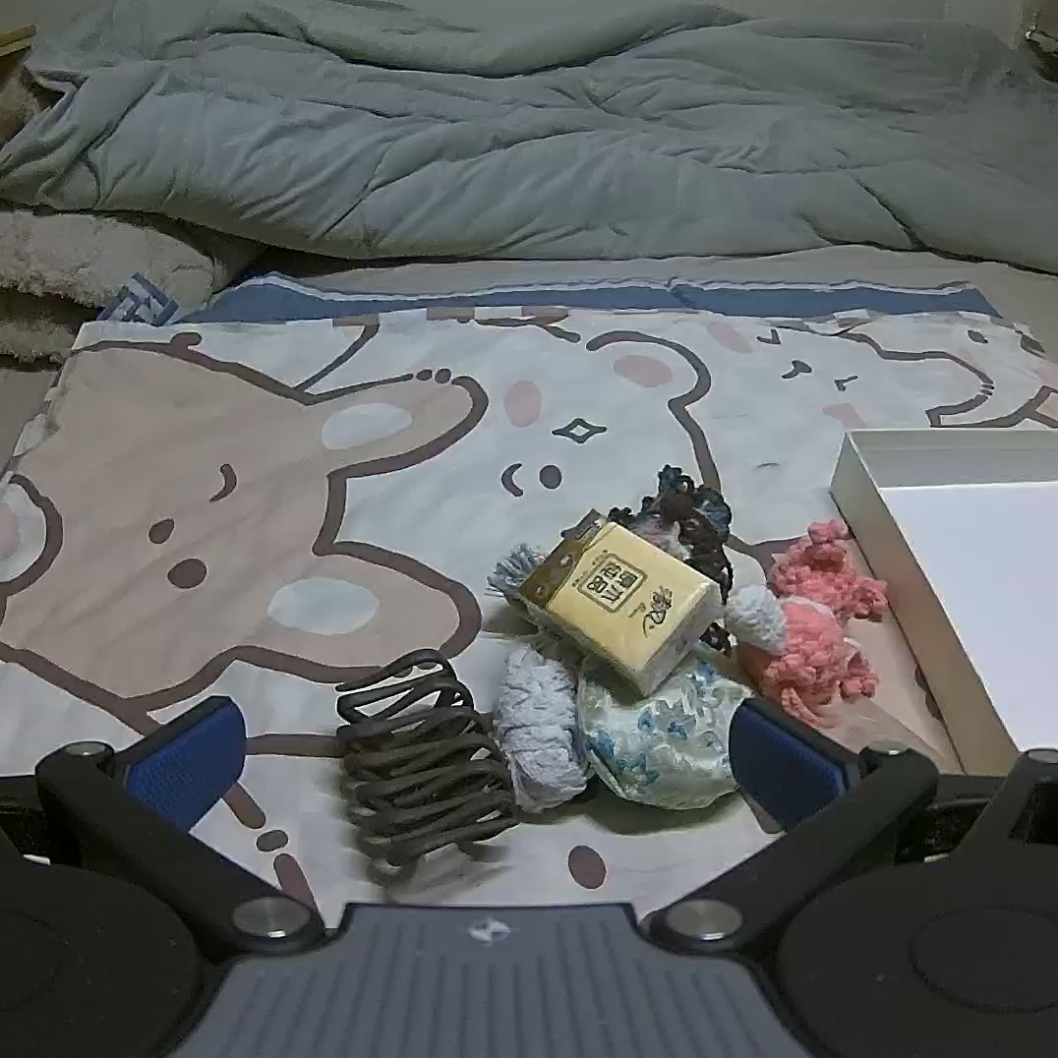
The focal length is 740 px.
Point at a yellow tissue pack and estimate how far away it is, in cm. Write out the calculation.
Location: (622, 598)
Endpoints: (583, 647), (661, 550)
Size in the image = √((661 - 583)² + (647 - 550)²) = 124 px
True size ≈ 5.4 cm
Distance = focal length × true size / size in the image = 740 × 5.4 / 124 = 32.2 cm
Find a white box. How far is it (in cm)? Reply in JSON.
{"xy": [1010, 550], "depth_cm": 41.9}
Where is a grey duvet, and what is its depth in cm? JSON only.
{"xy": [283, 119], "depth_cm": 66.4}
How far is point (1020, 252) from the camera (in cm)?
79.6
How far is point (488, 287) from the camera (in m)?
0.708
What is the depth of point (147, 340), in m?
0.550
